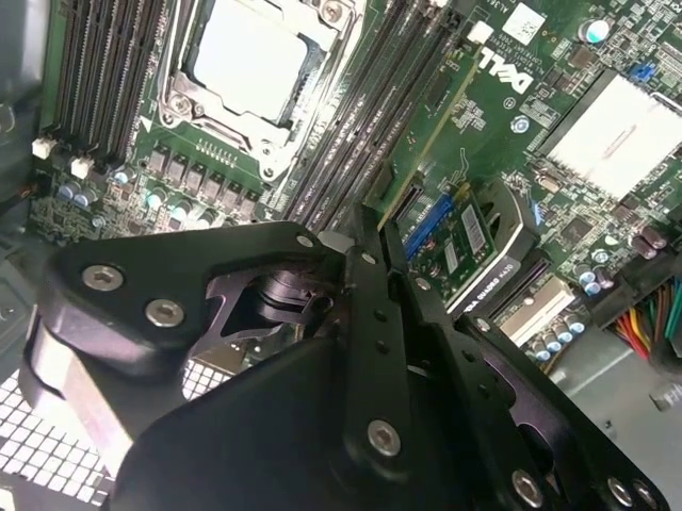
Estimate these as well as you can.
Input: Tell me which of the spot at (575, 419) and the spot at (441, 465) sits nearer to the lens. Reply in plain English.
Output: The closer one is the spot at (441, 465).
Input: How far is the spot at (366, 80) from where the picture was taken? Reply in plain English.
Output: Its depth is about 19.0 centimetres.
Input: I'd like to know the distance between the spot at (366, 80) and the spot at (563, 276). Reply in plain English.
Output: That's roughly 15.2 centimetres.
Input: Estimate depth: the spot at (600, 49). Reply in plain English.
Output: Maybe 17.5 centimetres.
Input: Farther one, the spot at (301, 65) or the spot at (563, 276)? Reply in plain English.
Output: Farther: the spot at (563, 276)
